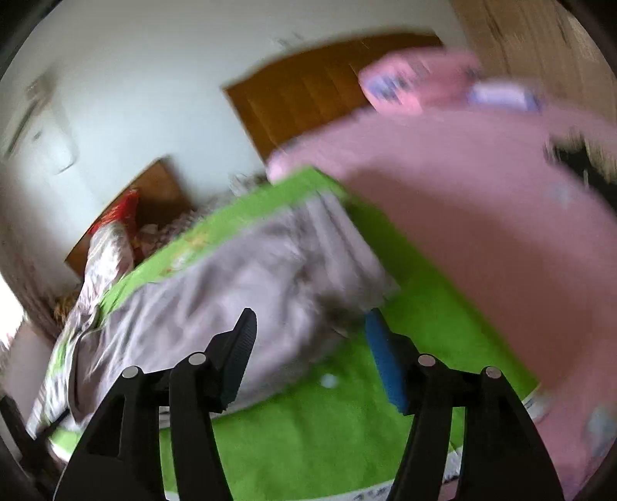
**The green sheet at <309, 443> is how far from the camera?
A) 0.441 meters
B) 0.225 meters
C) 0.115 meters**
C)

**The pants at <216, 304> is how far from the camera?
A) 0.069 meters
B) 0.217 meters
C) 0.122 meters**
B)

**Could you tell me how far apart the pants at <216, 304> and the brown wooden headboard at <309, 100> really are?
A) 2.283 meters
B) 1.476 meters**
B)

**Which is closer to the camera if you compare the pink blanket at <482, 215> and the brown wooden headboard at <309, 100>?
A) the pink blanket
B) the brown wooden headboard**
A)

